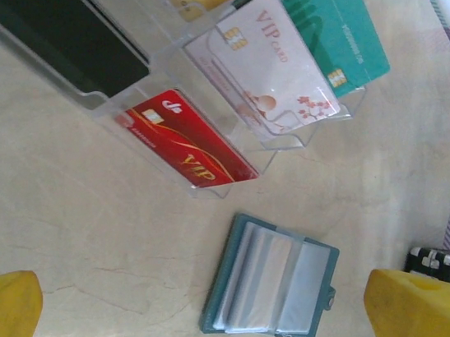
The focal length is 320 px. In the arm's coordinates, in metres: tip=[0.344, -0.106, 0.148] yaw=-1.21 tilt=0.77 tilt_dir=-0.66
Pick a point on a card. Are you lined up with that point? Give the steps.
Card: pixel (164, 122)
Spot straight below the gripper: (62, 212)
Offset right in the image ≈ 0.050 m
Offset up in the image ≈ 0.053 m
Image right, in the arm's axes = (cos(yaw), sin(yaw)) = (cos(-1.21), sin(-1.21)) = (0.353, -0.936)
Image up, in the arm's axes = (-sin(yaw), cos(yaw)) = (0.936, 0.353)
Move = offset right × image right + offset up × image up = 0.050 × (0.353, -0.936) + 0.053 × (0.936, 0.353) = (0.067, -0.028) m
New position = tip + move = (0.344, -0.106) + (0.067, -0.028) = (0.411, -0.134) m
Length of the move = √(0.067² + (-0.028)²) = 0.073 m
Lined up (within 0.02 m)? 0.073 ≥ 0.02, so no
